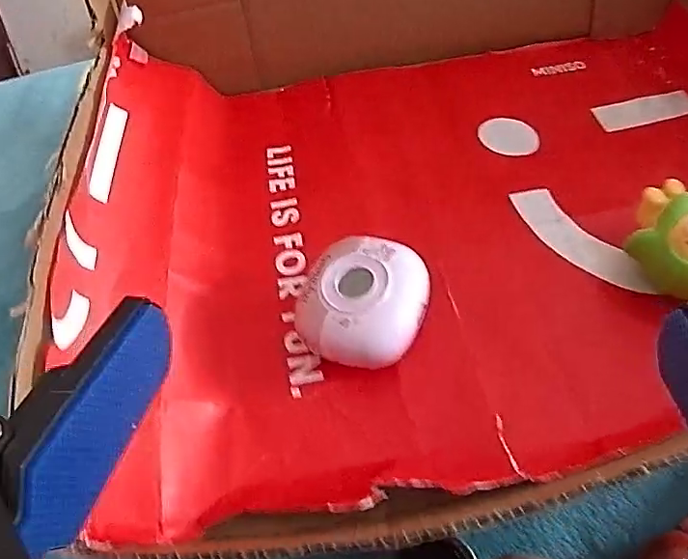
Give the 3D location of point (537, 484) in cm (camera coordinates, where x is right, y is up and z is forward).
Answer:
(5.3, -6.2, 16.0)

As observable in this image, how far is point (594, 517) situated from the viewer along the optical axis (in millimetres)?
183

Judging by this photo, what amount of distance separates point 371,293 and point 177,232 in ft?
0.313

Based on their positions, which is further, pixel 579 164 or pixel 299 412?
pixel 579 164

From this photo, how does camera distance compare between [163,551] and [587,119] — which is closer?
[163,551]

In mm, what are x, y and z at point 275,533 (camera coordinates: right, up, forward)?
(-21, -76, 164)

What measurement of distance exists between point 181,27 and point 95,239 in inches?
5.58

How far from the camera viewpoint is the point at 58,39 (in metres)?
1.328

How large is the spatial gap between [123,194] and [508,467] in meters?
0.194

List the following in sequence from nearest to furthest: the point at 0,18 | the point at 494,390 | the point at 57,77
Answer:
1. the point at 494,390
2. the point at 57,77
3. the point at 0,18

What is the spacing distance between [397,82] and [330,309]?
174 millimetres

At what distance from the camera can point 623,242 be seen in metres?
0.245

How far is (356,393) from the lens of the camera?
22.1 cm

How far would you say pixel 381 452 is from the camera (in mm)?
206

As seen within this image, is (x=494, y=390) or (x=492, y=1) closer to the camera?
(x=494, y=390)

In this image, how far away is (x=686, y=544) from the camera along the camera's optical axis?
0.500 feet

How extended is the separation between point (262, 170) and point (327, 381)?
126mm

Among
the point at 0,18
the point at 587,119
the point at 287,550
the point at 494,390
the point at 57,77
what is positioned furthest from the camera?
the point at 0,18

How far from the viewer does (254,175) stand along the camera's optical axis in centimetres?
29.9

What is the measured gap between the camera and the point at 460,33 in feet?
1.076

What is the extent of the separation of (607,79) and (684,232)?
0.516 ft

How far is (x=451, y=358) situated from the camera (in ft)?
0.733

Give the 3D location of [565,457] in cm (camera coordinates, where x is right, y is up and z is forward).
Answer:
(7.4, -6.5, 19.2)
